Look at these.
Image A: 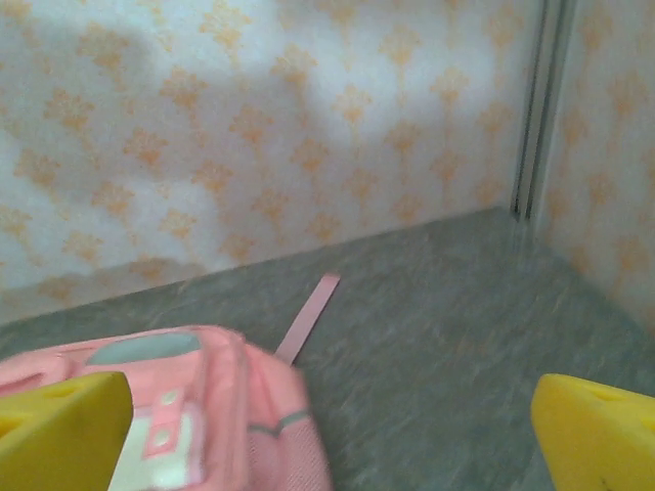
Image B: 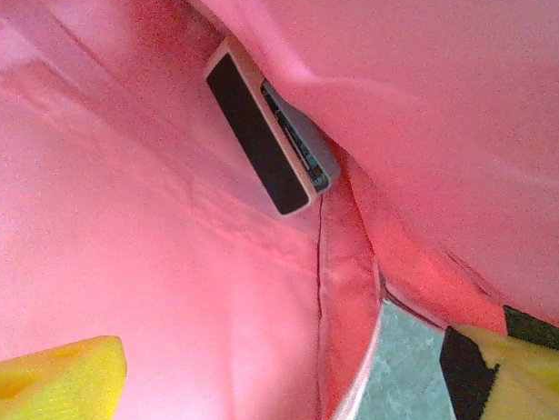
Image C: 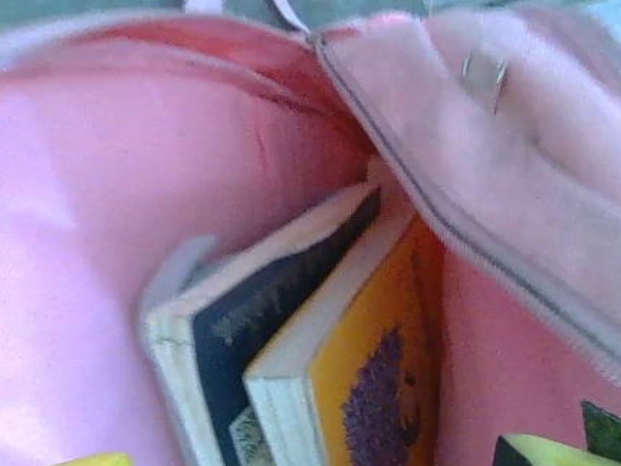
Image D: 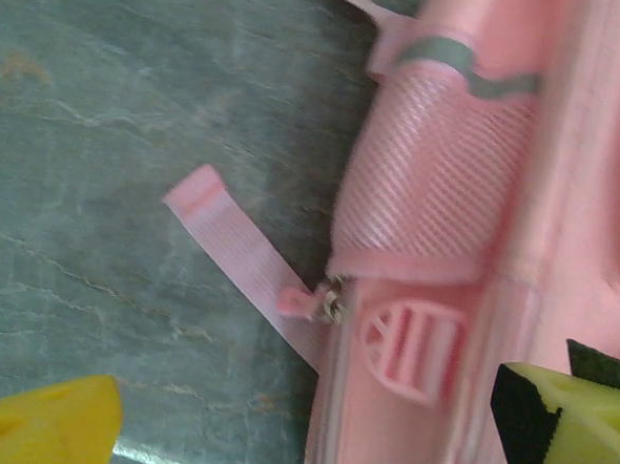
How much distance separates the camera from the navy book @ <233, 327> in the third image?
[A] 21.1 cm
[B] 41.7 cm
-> [A] 21.1 cm
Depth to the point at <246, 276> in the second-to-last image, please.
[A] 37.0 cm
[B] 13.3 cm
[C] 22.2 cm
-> [C] 22.2 cm
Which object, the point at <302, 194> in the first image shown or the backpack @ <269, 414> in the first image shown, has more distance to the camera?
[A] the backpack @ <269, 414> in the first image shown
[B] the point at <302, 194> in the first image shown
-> [B] the point at <302, 194> in the first image shown
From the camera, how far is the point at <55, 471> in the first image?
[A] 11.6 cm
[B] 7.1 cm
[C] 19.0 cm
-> [B] 7.1 cm
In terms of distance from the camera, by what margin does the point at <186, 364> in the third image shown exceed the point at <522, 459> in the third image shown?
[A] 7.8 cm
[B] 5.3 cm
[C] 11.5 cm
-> [C] 11.5 cm
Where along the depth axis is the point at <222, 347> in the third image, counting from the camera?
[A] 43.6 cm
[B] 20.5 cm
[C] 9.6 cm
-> [B] 20.5 cm
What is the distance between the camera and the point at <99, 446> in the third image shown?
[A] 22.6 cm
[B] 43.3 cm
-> [A] 22.6 cm
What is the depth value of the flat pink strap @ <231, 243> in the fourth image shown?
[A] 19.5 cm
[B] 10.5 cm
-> [A] 19.5 cm
